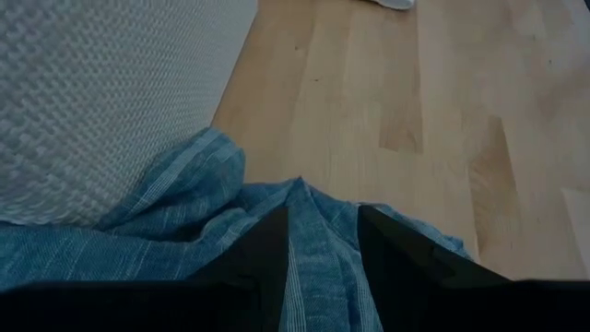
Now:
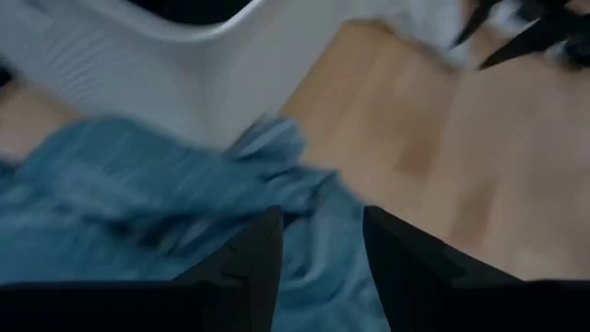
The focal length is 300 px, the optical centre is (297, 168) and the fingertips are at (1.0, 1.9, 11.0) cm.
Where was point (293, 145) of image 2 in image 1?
[228, 158]
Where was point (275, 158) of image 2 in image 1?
[201, 190]
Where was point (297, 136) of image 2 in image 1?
[231, 143]
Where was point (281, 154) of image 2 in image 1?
[213, 177]
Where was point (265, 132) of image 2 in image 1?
[180, 154]
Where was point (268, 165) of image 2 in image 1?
[192, 208]
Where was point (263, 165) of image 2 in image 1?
[181, 212]
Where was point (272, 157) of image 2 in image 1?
[196, 191]
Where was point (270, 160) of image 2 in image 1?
[193, 198]
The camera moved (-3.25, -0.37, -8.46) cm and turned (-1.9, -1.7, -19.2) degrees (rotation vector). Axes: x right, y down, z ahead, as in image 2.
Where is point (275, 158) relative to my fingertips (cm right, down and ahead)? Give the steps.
Match in image 1: (201, 190)
Lens distortion: small
Corrected for the turn = (201, 190) rotated by (1.9, 1.7, 19.2) degrees = (210, 149)
Shift in x = 210 − 275 = -65 px
Pixels from centre = 210 − 297 = -87 px
Depth = (focal length × move right − pixels from centre × move ahead) / shift = (300 × (-3.25) − (-87) × (-8.46)) / (-65) = (-975 − 736.02) / (-65) = -1711.02 / (-65) = 26.3 cm
Right of the camera = (x − centre x) × depth / focal length = (275 − 297) × 26.3 / 300 = -1.9 cm
Down from the camera = (y − centre y) × depth / focal length = (158 − 168) × 26.3 / 300 = -0.9 cm
Offset = (right, down, depth) − fingertips = (-1.9, -0.9, 26.3) − (1.0, 1.9, 11.0) = (-2.9, -2.8, 15.3) cm
Would closing now pinch that exact spot? no
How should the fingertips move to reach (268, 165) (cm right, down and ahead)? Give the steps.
Match in image 1: (192, 208)
Lens distortion: small
Corrected for the turn = (192, 208) rotated by (1.9, 1.7, 19.2) degrees = (196, 163)
Shift in x = 196 − 268 = -72 px
Pixels from centre = 196 − 297 = -101 px
Depth = (focal length × move right − pixels from centre × move ahead) / shift = (300 × (-3.25) − (-101) × (-8.46)) / (-72) = (-975 − 854.46) / (-72) = -1829.46 / (-72) = 25.4 cm
Right of the camera = (x − centre x) × depth / focal length = (268 − 297) × 25.4 / 300 = -2.5 cm
Down from the camera = (y − centre y) × depth / focal length = (165 − 168) × 25.4 / 300 = -0.3 cm
Offset = (right, down, depth) − fingertips = (-2.5, -0.3, 25.4) − (1.0, 1.9, 11.0) = (-3.5, -2.2, 14.4) cm
Would closing now pinch that exact spot? no
